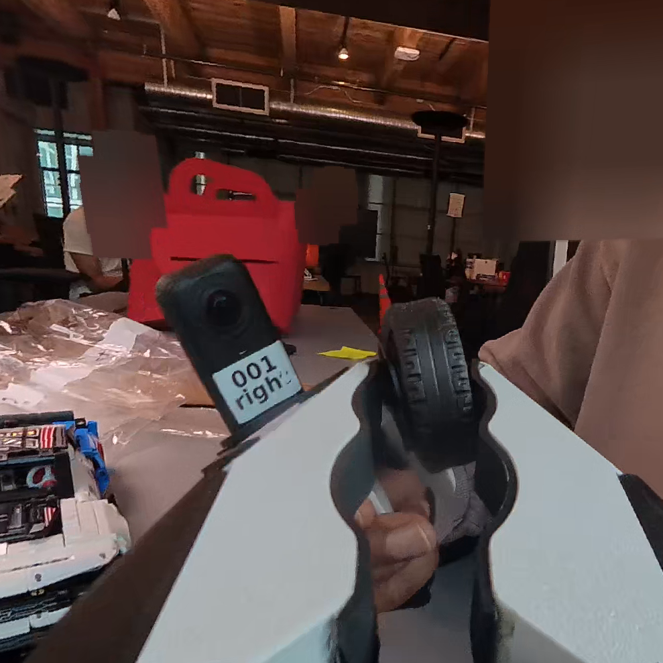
**Question:** Depth estimate for pixel x=485, y=552, please. I need it in mm. Reply in plain English.
**Answer:** The camera is separated from pixel x=485, y=552 by 72 millimeters.

**Question:** Any idea how far pixel x=558, y=438 is from pixel x=155, y=456? I need it in mm. Reply in plain English.
**Answer:** Between pixel x=558, y=438 and pixel x=155, y=456, the distance is 512 millimeters.

**Question:** How far off is pixel x=387, y=464 from whoever took this picture? I need it in mm. Reply in plain English.
**Answer:** From where the picture was taken, pixel x=387, y=464 is about 222 millimeters away.

**Question:** Please estimate how far pixel x=275, y=304 lies from pixel x=215, y=398. I need it in mm. Reply in plain English.
**Answer:** The distance from pixel x=275, y=304 to pixel x=215, y=398 is 809 millimeters.

**Question:** What depth does the camera see pixel x=155, y=456 at? I need it in mm. Reply in plain English.
**Answer:** From the lens, pixel x=155, y=456 is about 550 millimeters away.

**Question:** Please determine how far apart pixel x=485, y=552 and pixel x=387, y=464 are. I need it in mm. Reply in plain English.
**Answer:** A string stretched from pixel x=485, y=552 to pixel x=387, y=464 would measure 152 millimeters.

**Question:** what depth is pixel x=215, y=398 at
I need it in mm. Reply in plain English.
**Answer:** Along the camera's viewing axis, pixel x=215, y=398 is 289 millimeters out.

